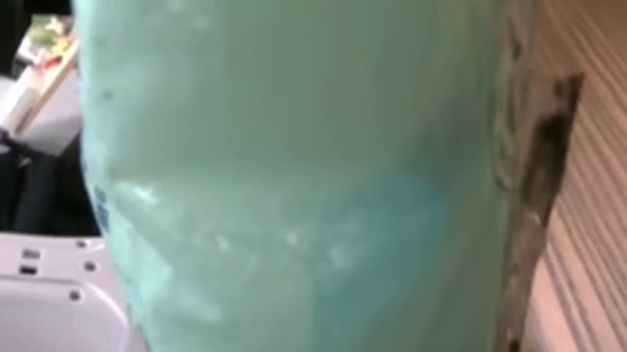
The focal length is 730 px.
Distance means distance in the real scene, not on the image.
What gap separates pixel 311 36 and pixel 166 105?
0.51 inches

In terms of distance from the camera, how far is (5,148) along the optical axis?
3.004m

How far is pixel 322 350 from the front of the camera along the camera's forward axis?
6.5 centimetres

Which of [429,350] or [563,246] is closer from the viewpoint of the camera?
[429,350]

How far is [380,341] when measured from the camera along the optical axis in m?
0.066

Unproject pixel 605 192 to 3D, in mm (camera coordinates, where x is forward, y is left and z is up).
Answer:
(404, -166, -9)

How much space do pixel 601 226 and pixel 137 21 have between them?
386 mm

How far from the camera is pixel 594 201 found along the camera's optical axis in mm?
408

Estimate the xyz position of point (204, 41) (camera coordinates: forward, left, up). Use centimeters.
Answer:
(5.7, 0.9, 1.1)

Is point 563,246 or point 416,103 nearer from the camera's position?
point 416,103

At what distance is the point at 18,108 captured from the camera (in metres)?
2.501

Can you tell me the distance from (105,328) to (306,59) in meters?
0.340

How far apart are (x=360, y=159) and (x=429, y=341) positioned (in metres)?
0.020

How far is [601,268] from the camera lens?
38.9 cm

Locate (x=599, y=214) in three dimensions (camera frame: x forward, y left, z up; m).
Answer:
(0.402, -0.160, -0.021)

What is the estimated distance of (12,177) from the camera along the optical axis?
2948 millimetres

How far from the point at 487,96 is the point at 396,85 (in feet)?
0.037

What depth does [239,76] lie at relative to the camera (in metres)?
0.058

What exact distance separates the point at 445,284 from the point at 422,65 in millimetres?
21

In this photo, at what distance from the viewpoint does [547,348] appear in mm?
400
